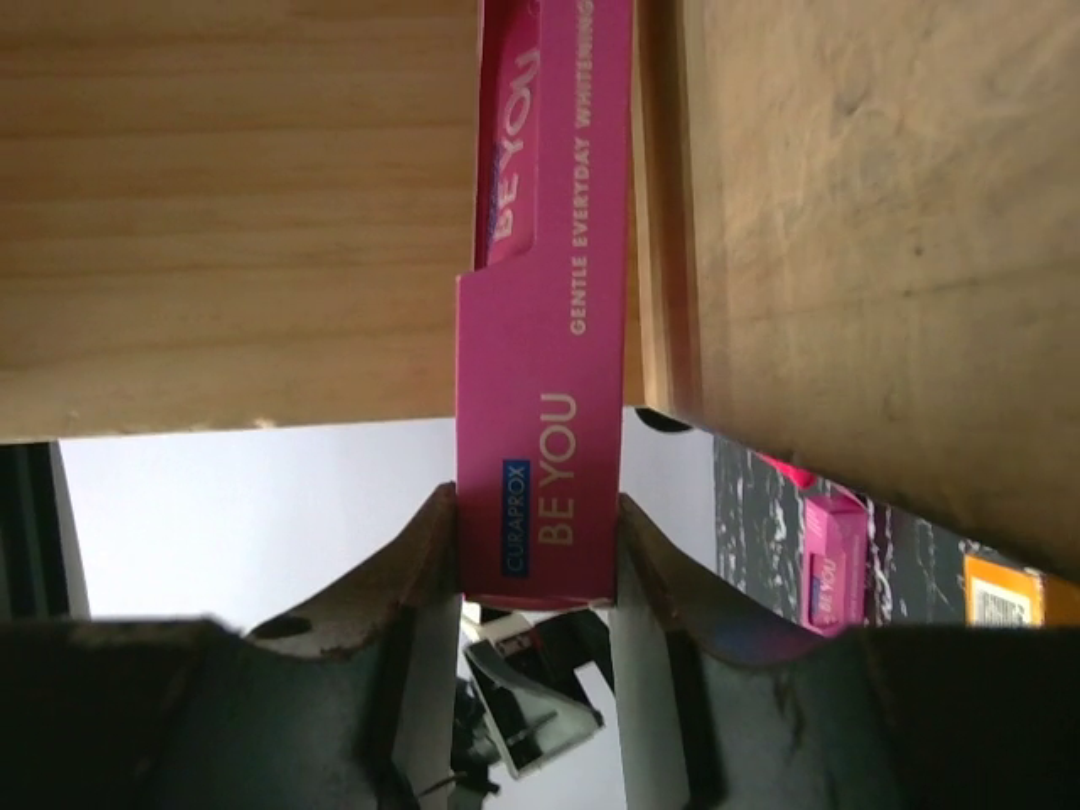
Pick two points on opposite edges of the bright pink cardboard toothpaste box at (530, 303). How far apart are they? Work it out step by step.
True size ≈ 3.0 cm
Opposite edges: (457, 302), (623, 305)
Size in pixels = √((623 - 457)² + (305 - 302)²) = 166 px
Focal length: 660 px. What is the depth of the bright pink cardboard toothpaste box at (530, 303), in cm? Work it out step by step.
Distance from the camera = focal length × true size / size in pixels = 660 × 3.0 / 166 = 11.9 cm
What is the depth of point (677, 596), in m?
0.083
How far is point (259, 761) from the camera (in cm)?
3.8
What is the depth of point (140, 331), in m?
0.165
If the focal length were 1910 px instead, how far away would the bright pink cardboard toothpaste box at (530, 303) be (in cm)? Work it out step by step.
Distance from the camera = focal length × true size / size in pixels = 1910 × 3.0 / 166 = 34.5 cm
